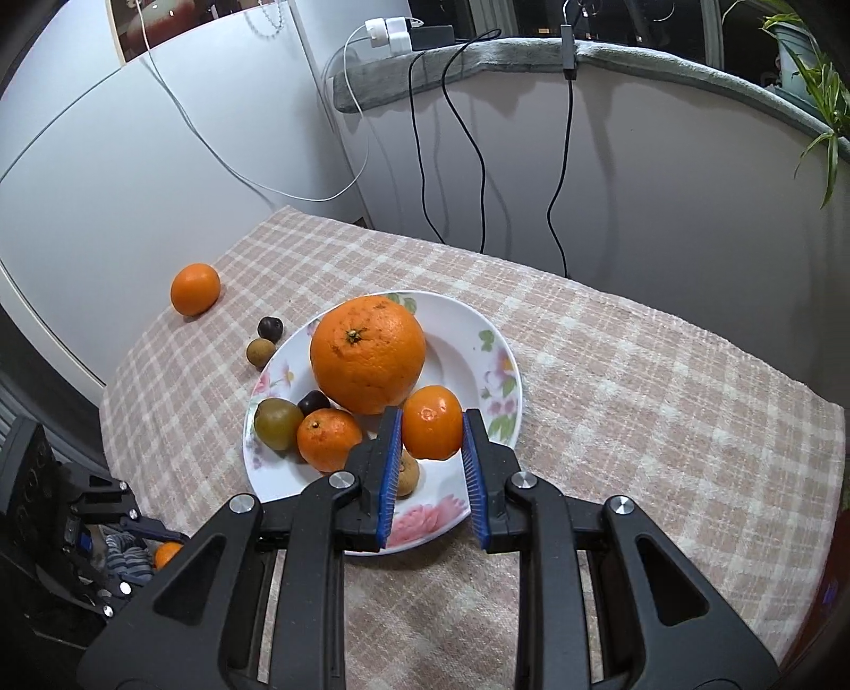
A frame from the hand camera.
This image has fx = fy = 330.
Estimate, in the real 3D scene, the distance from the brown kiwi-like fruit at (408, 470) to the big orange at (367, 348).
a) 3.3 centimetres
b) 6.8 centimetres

b)

